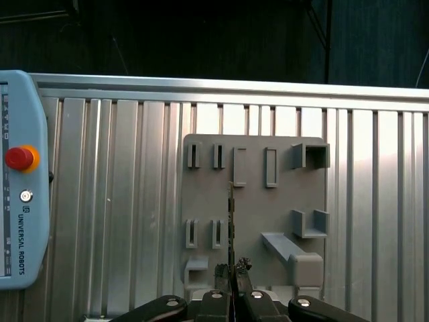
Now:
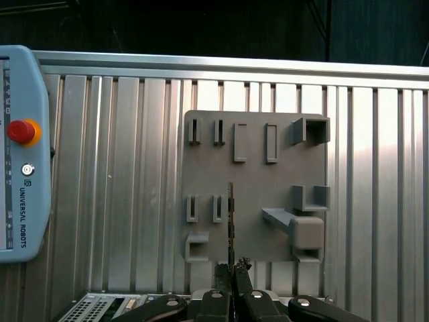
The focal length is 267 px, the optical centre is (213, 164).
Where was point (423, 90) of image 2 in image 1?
[424, 113]
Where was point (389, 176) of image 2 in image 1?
[389, 197]
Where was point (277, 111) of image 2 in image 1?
[276, 134]
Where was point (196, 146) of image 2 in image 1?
[195, 170]
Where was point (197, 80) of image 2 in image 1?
[196, 102]
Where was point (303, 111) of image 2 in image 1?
[303, 134]
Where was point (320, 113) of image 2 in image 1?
[320, 135]
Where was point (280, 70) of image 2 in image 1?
[280, 92]
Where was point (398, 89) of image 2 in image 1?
[398, 111]
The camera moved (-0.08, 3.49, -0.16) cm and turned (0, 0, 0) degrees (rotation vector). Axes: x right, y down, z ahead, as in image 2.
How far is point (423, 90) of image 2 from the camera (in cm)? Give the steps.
In image 1: (424, 113)
Lens distortion: small
With the camera's turn undone = (424, 113) rotated by (0, 0, 0) degrees = (424, 113)
Parallax in y = 113 − 90 = 23 px
Pixels from centre = 113 − 164 = -51 px
Depth = (focal length × move down − pixels from centre × move ahead) ÷ parallax = (267 × 3.49 − (-51) × (-0.16)) ÷ 23 = (931.83 − 8.16) ÷ 23 = 923.67 ÷ 23 = 40.2 cm
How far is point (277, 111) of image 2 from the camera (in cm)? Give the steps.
In image 1: (276, 134)
Lens distortion: small
With the camera's turn undone = (276, 134) rotated by (0, 0, 0) degrees = (276, 134)
Parallax in y = 134 − 111 = 23 px
Pixels from centre = 134 − 164 = -30 px
Depth = (focal length × move down − pixels from centre × move ahead) ÷ parallax = (267 × 3.49 − (-30) × (-0.16)) ÷ 23 = (931.83 − 4.8) ÷ 23 = 927.03 ÷ 23 = 40.3 cm
